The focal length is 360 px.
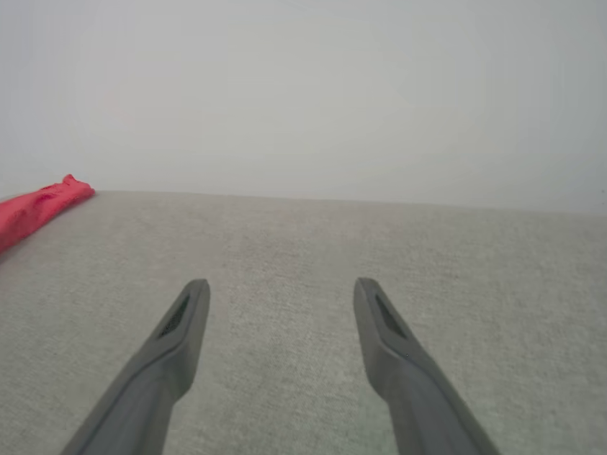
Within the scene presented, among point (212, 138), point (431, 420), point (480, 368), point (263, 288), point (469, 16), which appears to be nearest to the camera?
point (431, 420)

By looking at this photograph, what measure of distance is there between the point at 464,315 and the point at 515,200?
0.946 ft

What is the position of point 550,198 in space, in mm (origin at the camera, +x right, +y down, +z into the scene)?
(280, -33, 422)

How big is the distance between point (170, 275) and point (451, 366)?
0.662ft

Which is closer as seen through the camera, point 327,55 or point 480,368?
point 480,368

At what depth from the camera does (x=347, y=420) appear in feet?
0.539

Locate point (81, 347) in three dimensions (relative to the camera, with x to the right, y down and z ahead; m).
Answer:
(-0.146, 0.079, 0.218)

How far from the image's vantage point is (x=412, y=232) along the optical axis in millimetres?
281

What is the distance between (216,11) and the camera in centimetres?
40.4

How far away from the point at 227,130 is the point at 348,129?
0.167 m

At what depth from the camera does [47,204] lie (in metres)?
0.391

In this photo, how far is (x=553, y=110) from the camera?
0.375 m

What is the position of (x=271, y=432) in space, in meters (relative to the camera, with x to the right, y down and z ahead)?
(-0.015, 0.096, 0.164)

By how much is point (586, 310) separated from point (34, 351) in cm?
33.8

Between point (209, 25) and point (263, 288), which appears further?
point (209, 25)

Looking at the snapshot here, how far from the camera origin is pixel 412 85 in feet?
1.302

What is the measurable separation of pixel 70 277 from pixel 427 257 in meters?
0.289

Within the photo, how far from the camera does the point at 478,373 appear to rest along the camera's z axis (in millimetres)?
177

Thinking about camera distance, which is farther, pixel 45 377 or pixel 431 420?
pixel 45 377

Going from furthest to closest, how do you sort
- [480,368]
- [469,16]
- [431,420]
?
[469,16] > [480,368] > [431,420]

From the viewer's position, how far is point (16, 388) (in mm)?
197

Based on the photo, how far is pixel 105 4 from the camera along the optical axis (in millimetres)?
432
